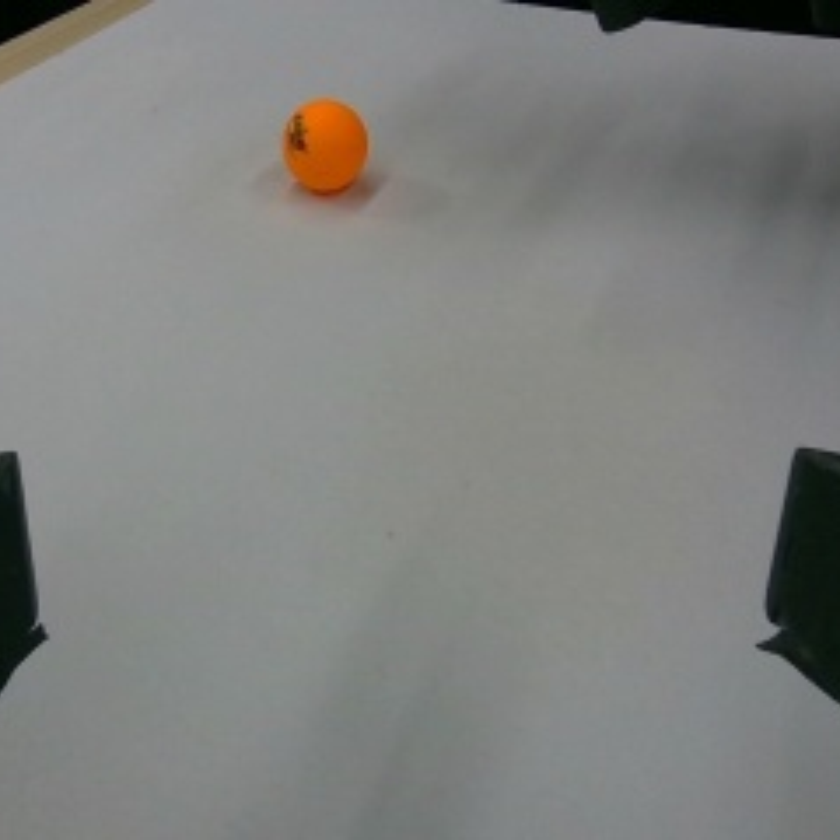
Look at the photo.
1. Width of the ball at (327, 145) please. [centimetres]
I'd put it at 3.9 centimetres.
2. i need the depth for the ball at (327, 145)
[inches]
It's roughly 13.6 inches from the lens.
